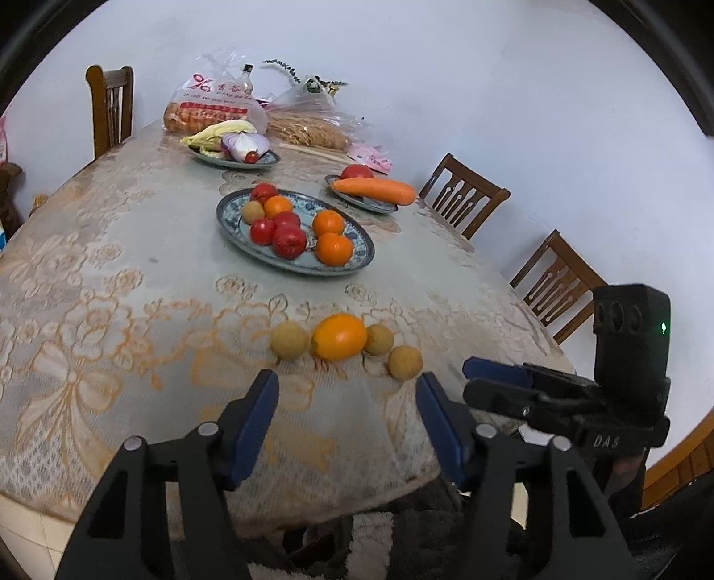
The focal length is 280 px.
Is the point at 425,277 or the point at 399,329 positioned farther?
the point at 425,277

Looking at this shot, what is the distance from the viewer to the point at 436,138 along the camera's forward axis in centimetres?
136.7

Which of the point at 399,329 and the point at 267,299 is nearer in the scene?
the point at 267,299

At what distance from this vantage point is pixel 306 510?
10.7 cm

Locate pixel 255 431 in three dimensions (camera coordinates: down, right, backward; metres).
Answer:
(0.043, -0.031, -0.083)

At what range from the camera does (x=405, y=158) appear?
4.662 feet

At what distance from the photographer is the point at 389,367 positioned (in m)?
0.190

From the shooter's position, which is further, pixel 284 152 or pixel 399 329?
pixel 284 152

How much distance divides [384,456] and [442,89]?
1715 mm

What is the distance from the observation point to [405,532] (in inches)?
9.04

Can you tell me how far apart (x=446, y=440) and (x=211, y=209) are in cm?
30.8

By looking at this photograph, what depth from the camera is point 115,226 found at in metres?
0.187

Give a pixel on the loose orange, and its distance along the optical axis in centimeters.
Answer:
(337, 337), 17.1 centimeters

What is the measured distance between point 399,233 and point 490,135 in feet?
4.411

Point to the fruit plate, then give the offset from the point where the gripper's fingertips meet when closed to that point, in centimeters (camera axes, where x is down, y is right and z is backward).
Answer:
[232,225], offset (-11.2, -11.0, -11.3)

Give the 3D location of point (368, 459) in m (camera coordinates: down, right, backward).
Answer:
(0.090, 0.014, -0.142)

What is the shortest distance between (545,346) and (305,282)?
0.403 m

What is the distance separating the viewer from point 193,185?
29.7cm

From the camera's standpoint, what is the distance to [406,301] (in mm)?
283
